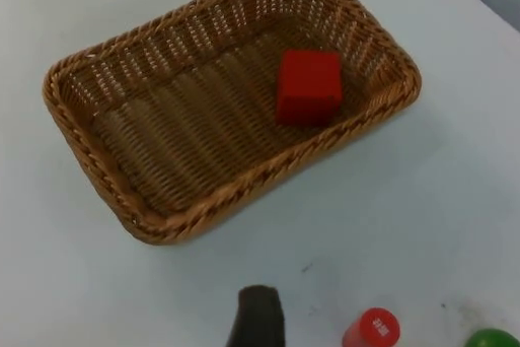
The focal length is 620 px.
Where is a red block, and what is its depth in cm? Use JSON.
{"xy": [309, 90], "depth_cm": 52.2}
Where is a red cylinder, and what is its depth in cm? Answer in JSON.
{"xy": [374, 332], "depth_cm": 43.5}
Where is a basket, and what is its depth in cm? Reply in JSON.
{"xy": [163, 109], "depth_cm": 57.3}
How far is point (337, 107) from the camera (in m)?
0.532
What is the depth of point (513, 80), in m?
0.623
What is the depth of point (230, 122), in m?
0.569
